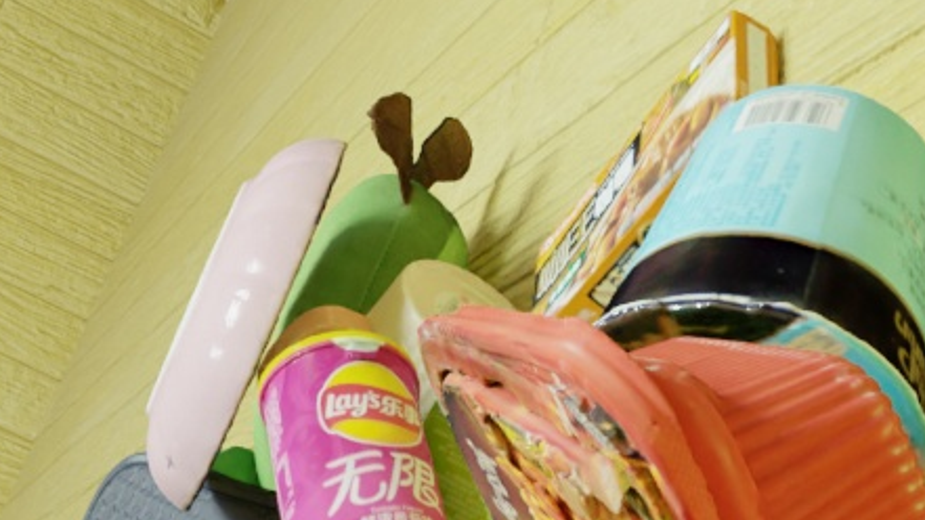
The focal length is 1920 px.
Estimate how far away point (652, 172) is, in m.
0.812
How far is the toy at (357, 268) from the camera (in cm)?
105.3
